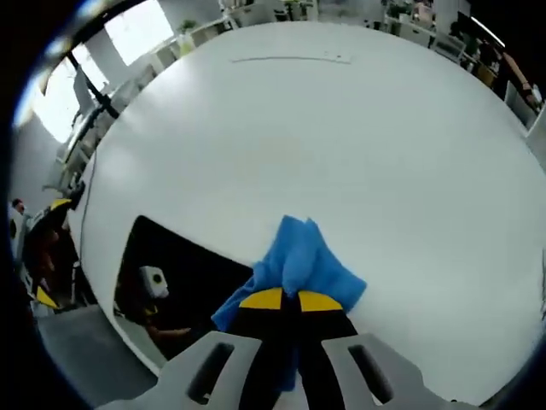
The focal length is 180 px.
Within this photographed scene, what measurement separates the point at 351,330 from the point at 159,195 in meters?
0.233

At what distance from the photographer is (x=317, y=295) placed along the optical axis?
0.096m

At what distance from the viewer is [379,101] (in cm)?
19.8

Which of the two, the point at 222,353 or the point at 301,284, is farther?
the point at 301,284

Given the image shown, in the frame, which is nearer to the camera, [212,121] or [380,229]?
[380,229]

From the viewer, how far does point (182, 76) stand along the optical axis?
0.360 meters

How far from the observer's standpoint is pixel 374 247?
132mm

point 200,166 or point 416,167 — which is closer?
point 416,167

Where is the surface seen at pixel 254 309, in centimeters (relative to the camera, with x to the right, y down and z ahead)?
(-1.4, 5.2, 8.1)

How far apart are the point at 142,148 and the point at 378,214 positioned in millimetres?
368

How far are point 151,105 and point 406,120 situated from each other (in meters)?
0.553

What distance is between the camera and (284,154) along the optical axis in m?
0.179

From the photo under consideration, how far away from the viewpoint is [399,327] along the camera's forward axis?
10.1 cm

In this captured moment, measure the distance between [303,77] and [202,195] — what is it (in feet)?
0.803

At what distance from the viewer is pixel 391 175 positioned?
0.503 feet

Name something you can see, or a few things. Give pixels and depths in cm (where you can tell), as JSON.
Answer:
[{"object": "blue cleaning cloth", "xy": [299, 260], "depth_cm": 11.1}, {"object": "dark rectangular mirror", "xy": [183, 278]}, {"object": "white round table", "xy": [341, 145], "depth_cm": 17.4}]

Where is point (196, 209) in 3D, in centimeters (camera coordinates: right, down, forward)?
(-8.6, 0.1, 16.9)

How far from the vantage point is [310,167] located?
16.8cm
